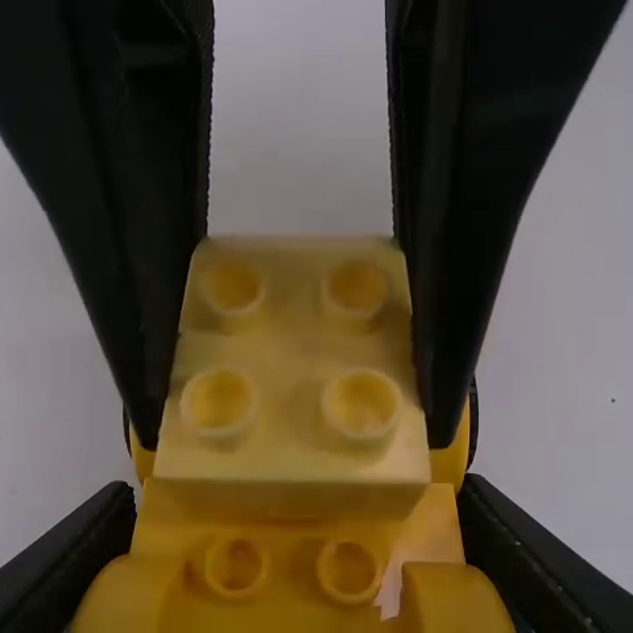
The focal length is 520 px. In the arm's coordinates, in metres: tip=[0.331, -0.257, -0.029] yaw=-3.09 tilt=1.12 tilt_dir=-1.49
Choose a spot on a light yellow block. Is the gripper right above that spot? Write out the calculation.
Light yellow block: at (284, 315)
Spot straight below the gripper: (293, 508)
Offset right in the picture ≈ 0.002 m
Offset up in the picture ≈ 0.015 m
Picture right, in the arm's axes = (cos(yaw), sin(yaw)) = (cos(-3.09), sin(-3.09)) = (-0.999, -0.052)
Picture up, in the arm's axes = (-sin(yaw), cos(yaw)) = (0.052, -0.999)
Move = offset right × picture right + offset up × picture up = 0.002 × (-0.999, -0.052) + 0.015 × (0.052, -0.999) = (-0.001, -0.015) m
Goal = tip + move = (0.331, -0.257) + (-0.001, -0.015) = (0.330, -0.272) m
Length of the move = √((-0.001)² + (-0.015)²) = 0.015 m
Lined up (within 0.02 m)? 0.015 < 0.02, so yes
